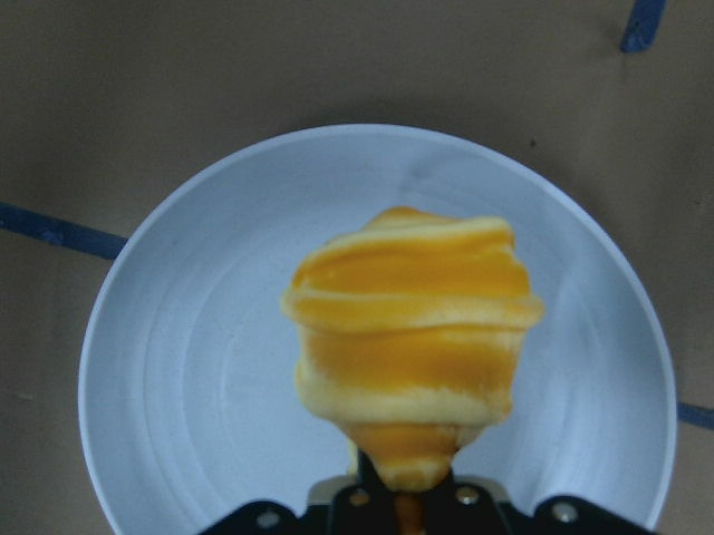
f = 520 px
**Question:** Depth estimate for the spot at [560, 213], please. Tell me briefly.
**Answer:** The camera is 161 millimeters from the spot at [560, 213].

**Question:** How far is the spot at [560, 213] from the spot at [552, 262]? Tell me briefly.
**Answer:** That's roughly 21 millimeters.

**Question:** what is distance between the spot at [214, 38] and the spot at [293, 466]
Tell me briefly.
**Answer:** Roughly 163 millimeters in a straight line.

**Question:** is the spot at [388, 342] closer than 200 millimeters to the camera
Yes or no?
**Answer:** Yes

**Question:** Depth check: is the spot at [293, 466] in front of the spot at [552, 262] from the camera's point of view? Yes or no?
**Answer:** No

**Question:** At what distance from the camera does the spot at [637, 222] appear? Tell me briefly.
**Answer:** 181 millimeters or so.

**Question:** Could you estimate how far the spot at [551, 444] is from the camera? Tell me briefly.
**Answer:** 191 millimeters from the camera.

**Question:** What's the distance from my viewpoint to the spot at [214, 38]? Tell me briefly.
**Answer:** 187 millimeters, roughly.

